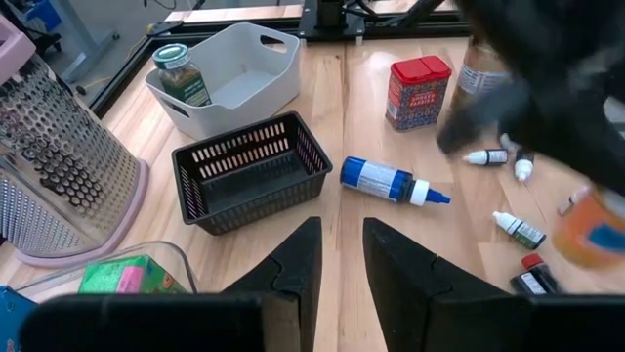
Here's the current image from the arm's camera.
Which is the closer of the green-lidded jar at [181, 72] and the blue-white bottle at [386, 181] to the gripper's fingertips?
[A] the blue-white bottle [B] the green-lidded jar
A
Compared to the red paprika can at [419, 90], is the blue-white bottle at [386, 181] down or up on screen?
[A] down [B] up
A
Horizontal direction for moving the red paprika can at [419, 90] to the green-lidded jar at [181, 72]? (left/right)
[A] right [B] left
B
